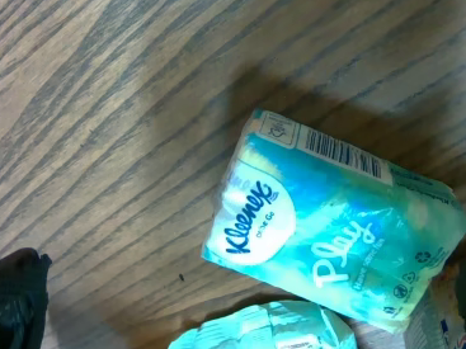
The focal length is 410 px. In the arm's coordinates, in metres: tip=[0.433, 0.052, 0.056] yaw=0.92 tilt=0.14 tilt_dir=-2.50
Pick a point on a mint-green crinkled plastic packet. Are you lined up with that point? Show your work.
Mint-green crinkled plastic packet: at (337, 226)
Where the gripper would land: (276, 192)
Offset right in the picture ≈ 0.019 m
Offset up in the picture ≈ -0.010 m
Picture right, in the arm's axes = (cos(yaw), sin(yaw)) = (cos(0.92), sin(0.92)) = (0.606, 0.796)
Picture up, in the arm's axes = (-sin(yaw), cos(yaw)) = (-0.796, 0.606)
Move = offset right × picture right + offset up × picture up = 0.019 × (0.606, 0.796) + (-0.010) × (-0.796, 0.606) = (0.019, 0.009) m
Goal = tip + move = (0.433, 0.052) + (0.019, 0.009) = (0.452, 0.061) m
Length of the move = √(0.019² + 0.009²) = 0.021 m
Lined up (within 0.02 m)? 0.021 ≥ 0.02, so no
